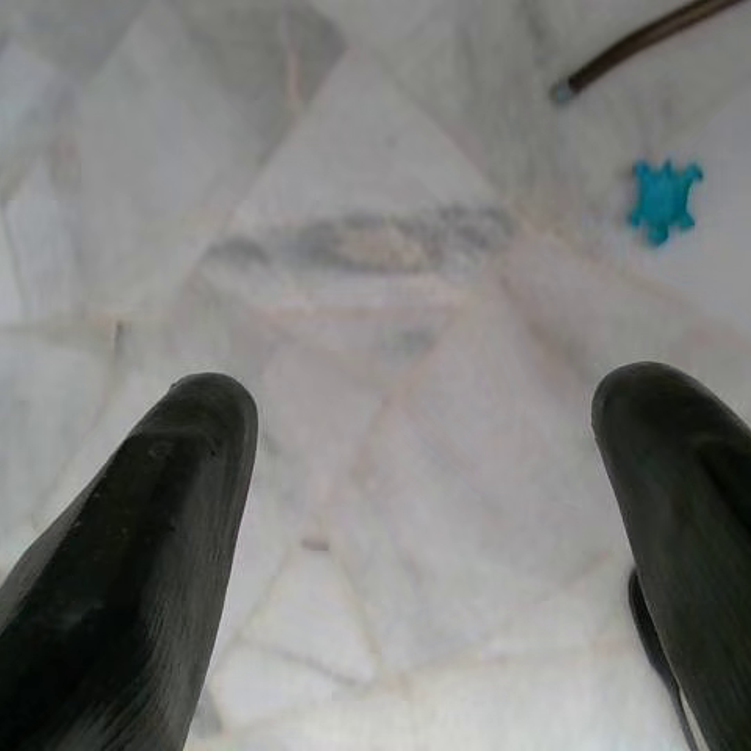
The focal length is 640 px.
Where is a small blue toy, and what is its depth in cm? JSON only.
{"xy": [661, 210], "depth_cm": 66.4}
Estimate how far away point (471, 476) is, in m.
0.689
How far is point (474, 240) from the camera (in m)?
0.726
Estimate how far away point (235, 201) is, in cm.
82.5
